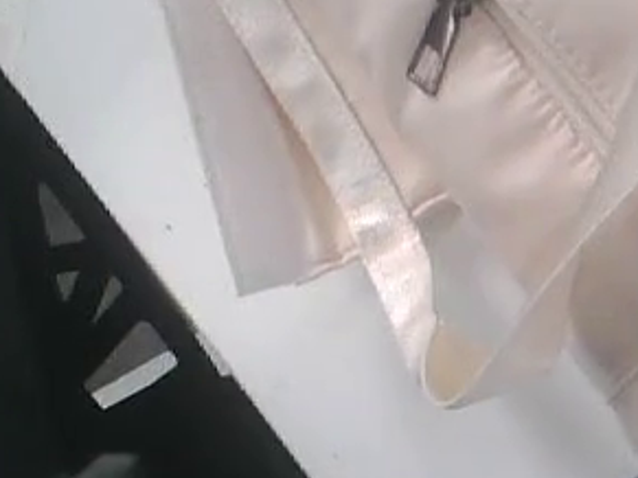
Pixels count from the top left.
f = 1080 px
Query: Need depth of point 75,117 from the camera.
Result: ~42.8 centimeters
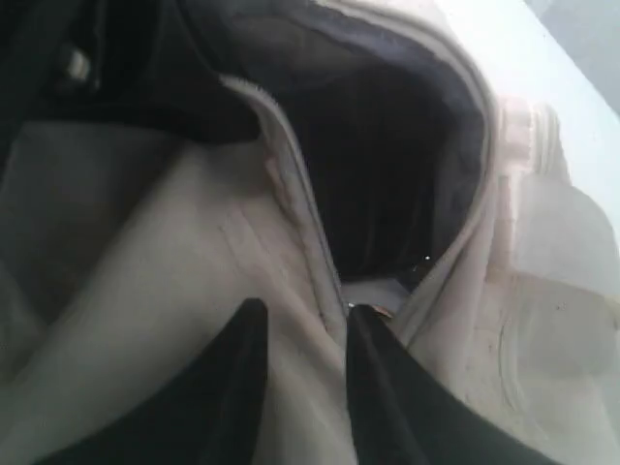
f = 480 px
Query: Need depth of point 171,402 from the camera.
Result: ~7.3 centimeters
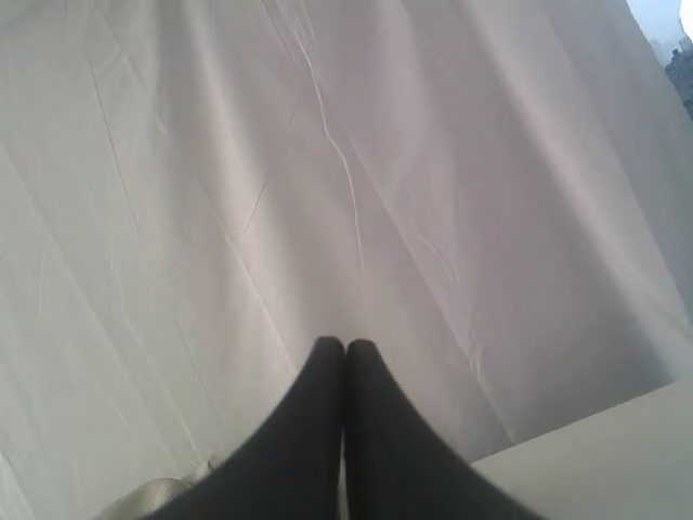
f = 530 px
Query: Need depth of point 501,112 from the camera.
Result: ~70.4 centimeters
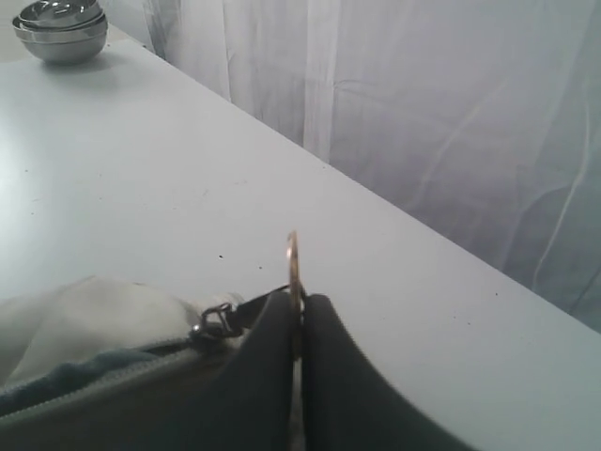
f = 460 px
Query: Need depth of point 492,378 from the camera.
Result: ~33.7 centimeters
